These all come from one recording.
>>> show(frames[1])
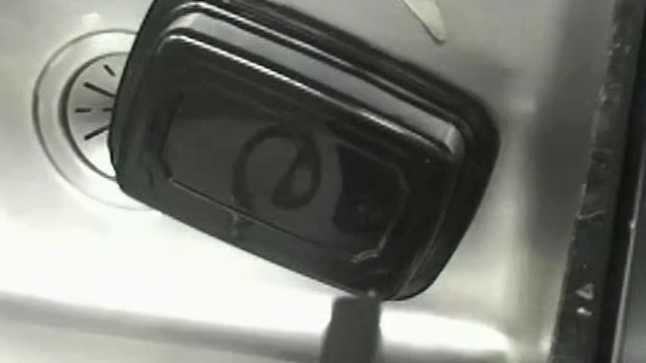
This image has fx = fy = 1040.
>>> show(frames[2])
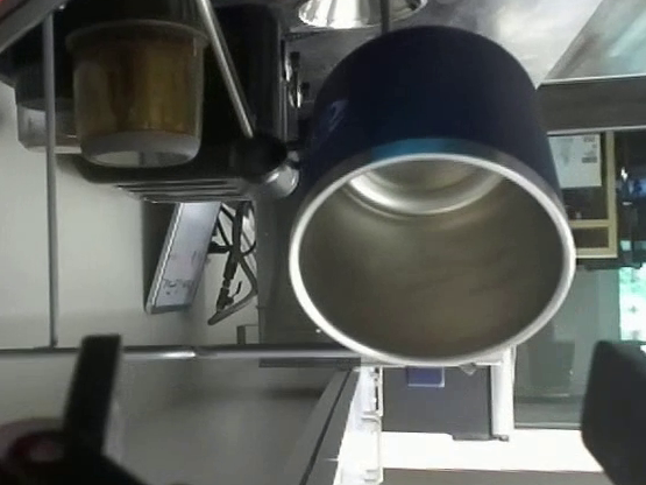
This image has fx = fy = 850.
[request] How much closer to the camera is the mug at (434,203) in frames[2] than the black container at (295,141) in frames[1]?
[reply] 26.5 cm.
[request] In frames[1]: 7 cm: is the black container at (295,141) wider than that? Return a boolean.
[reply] True
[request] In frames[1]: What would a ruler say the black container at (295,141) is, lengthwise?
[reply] 21.2 cm.
